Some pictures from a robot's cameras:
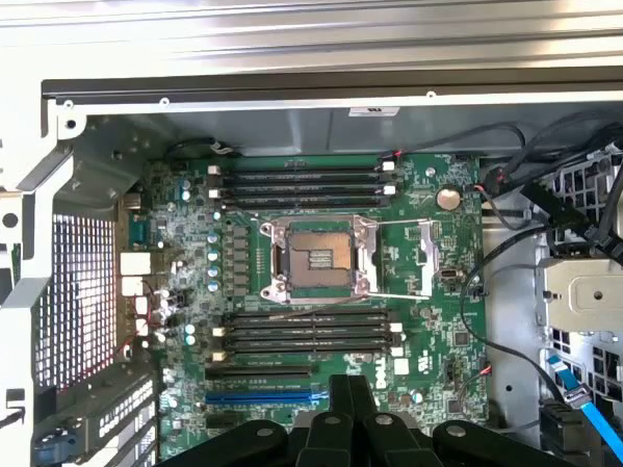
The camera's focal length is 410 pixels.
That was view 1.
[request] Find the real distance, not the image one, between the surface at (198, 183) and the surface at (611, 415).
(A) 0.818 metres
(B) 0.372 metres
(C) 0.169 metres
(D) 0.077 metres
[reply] (B)
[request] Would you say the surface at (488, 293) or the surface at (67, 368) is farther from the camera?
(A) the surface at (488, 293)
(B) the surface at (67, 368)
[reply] (A)
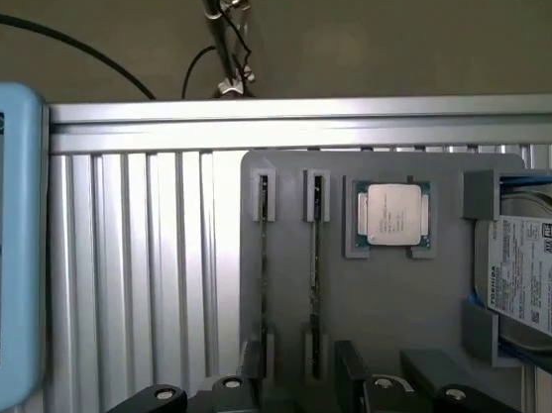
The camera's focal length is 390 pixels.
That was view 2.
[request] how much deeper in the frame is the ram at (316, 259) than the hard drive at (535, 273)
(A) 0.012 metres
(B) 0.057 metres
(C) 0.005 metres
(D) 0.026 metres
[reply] (B)
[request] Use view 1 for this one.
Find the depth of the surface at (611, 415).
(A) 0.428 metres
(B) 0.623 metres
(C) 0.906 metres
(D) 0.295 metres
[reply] (D)
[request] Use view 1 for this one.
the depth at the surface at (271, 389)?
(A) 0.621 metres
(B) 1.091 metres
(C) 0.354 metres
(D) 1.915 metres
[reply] (C)
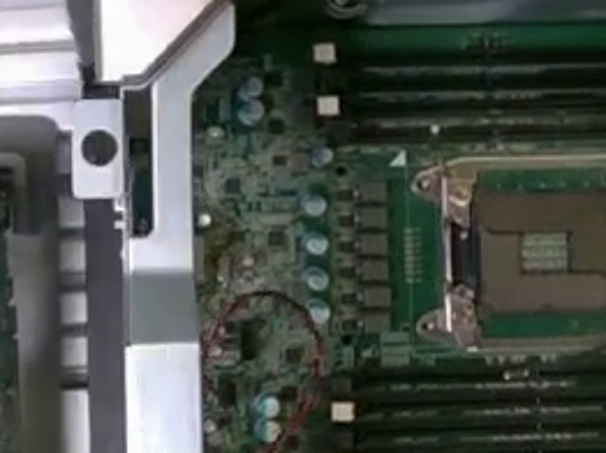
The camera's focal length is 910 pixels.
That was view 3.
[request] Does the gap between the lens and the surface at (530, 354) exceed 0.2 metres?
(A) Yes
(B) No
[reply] (A)
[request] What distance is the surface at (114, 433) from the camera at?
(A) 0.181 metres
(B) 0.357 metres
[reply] (B)
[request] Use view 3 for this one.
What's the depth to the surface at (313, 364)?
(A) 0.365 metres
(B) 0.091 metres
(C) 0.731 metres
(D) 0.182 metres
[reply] (A)
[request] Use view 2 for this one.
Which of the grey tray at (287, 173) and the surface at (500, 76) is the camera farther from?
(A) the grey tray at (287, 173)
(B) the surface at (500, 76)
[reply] (B)
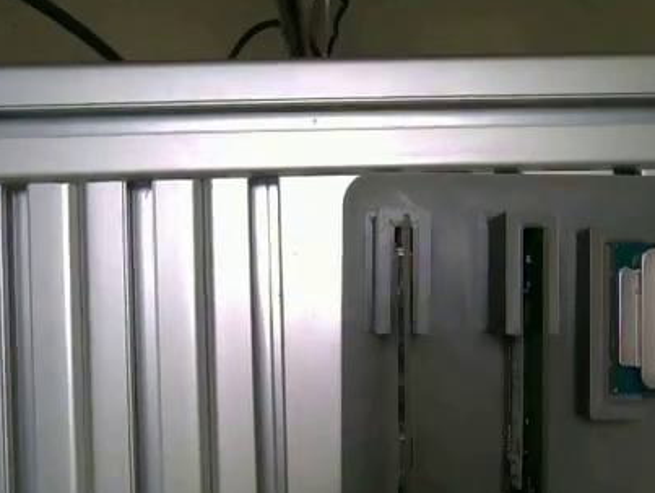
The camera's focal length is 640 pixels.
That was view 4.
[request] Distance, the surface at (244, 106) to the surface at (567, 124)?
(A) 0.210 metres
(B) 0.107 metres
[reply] (B)
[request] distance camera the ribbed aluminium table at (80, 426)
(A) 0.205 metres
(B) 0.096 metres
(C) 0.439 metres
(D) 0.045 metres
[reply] (A)
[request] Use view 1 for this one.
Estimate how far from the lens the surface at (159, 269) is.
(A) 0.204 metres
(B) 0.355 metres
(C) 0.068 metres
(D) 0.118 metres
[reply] (B)
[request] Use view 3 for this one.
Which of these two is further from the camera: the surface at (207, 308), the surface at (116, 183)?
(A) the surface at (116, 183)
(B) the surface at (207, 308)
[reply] (B)
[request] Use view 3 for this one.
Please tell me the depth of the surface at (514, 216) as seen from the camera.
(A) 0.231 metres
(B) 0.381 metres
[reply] (B)
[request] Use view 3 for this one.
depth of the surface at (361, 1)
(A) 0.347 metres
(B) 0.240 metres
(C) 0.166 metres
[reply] (A)
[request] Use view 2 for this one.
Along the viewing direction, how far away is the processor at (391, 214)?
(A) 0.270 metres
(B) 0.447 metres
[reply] (A)
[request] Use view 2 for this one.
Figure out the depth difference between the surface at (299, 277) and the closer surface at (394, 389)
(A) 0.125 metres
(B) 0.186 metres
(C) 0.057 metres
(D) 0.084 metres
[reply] (B)
